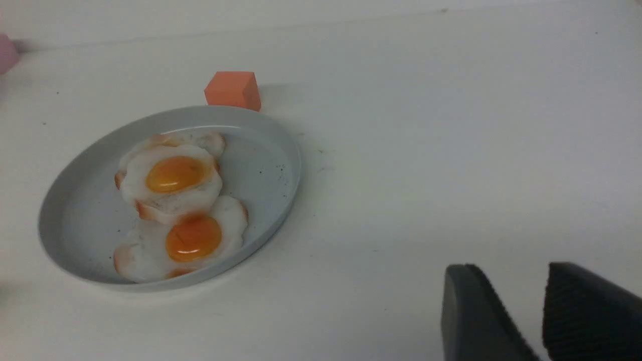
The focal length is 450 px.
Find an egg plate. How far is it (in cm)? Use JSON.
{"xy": [261, 165], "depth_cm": 35.6}
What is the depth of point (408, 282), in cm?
27.0
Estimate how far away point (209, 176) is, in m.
0.33
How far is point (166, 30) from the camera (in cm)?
54.2
